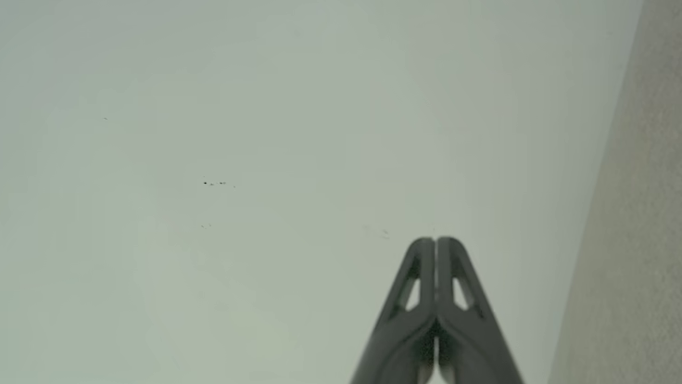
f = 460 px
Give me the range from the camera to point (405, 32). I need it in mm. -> Point (405, 32) sits 542 mm from the camera.
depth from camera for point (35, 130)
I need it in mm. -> The range from the camera to point (35, 130) is 709 mm.
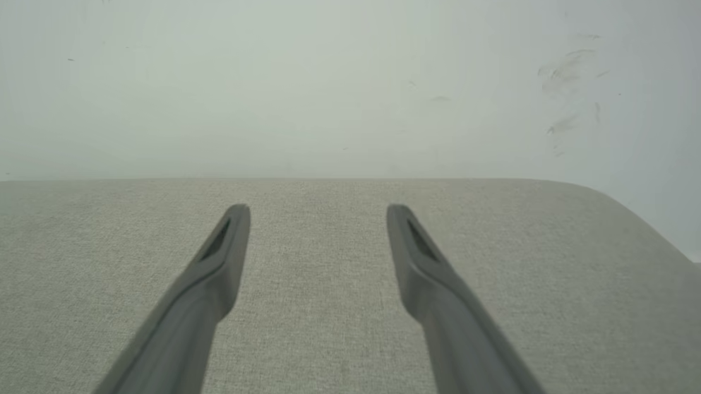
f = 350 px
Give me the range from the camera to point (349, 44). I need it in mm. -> Point (349, 44) sits 545 mm from the camera.
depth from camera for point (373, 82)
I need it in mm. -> The range from the camera to point (373, 82) is 575 mm.
